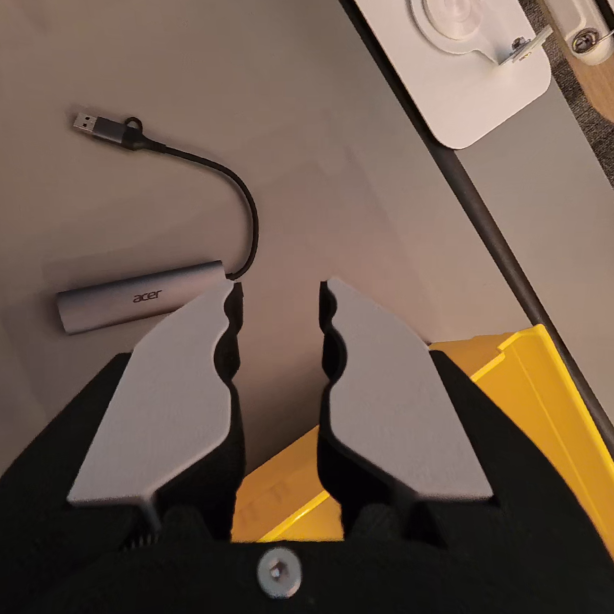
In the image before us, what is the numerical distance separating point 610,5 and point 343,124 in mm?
172

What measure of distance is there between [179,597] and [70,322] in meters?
0.23

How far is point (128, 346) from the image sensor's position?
261 millimetres

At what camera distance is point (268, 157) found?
30.1 cm

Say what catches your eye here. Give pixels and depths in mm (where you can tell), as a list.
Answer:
- small grey hub (136, 298): 250 mm
- yellow bin (529, 418)
- USB plug (89, 123): 252 mm

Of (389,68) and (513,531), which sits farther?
(389,68)

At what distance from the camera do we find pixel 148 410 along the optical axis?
0.08 m

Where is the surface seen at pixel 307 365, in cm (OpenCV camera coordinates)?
(-0.1, 4.7, 30.4)

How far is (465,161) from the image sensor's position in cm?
36.5

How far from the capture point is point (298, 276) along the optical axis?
0.30 m

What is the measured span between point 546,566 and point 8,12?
0.38 m

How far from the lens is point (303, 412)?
0.30 m

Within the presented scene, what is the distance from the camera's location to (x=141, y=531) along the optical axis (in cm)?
6.1

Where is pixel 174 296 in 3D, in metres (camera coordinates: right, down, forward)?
(-0.093, -0.007, 0.259)

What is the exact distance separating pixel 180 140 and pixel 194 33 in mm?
84

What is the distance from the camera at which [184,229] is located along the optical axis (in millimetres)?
277
